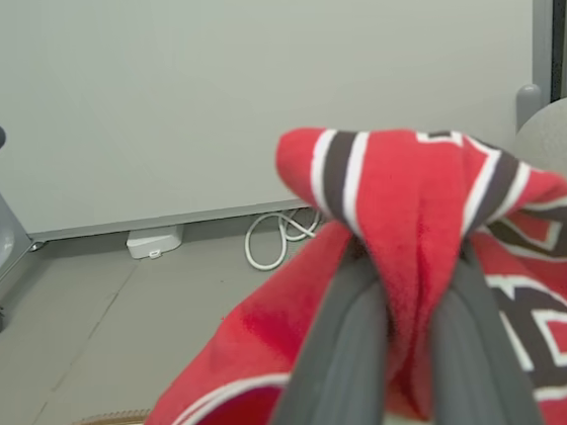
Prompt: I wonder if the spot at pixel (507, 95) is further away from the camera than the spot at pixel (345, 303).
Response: yes

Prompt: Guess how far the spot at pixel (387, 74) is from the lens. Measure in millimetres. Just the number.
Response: 727

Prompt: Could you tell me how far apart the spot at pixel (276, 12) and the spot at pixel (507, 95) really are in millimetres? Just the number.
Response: 370

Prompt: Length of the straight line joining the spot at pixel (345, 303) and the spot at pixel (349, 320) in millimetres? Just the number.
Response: 3

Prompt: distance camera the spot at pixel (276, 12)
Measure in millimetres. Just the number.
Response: 704

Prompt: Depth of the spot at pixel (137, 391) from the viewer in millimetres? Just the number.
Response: 774

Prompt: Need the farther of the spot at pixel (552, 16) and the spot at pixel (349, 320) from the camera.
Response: spot at pixel (552, 16)

